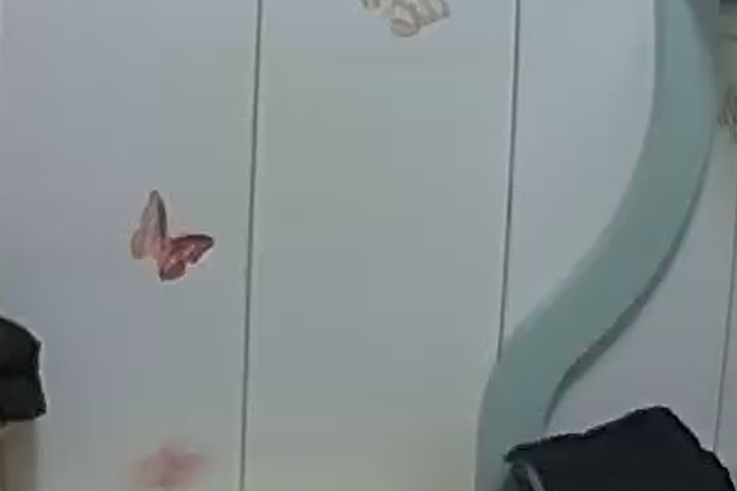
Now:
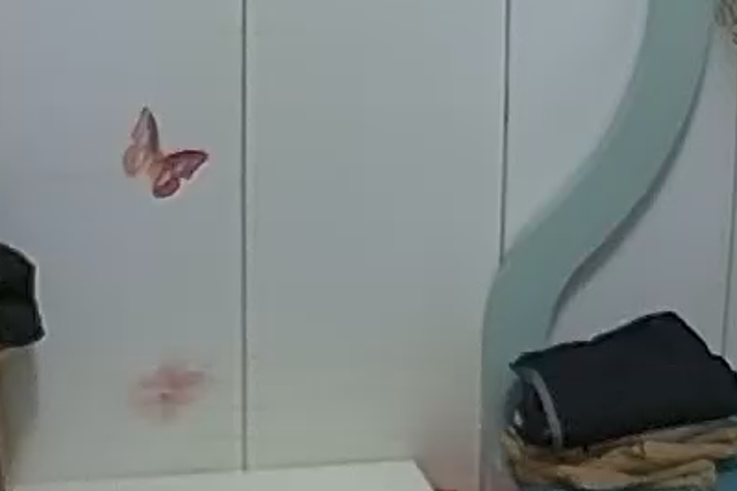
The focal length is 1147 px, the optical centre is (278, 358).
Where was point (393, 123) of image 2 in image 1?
[398, 215]
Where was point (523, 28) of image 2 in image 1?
[528, 125]
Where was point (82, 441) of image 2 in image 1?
out of view
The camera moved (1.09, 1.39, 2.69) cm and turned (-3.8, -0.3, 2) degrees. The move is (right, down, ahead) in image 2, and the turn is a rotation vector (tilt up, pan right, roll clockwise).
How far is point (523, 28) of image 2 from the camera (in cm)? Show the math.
Match in image 1: (528, 125)
Lens distortion: too large to triangulate
Estimated depth ~ 171.3 cm
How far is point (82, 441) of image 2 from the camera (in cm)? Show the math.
Match in image 1: out of view, so can't triangulate
Estimated depth ~ 180.6 cm
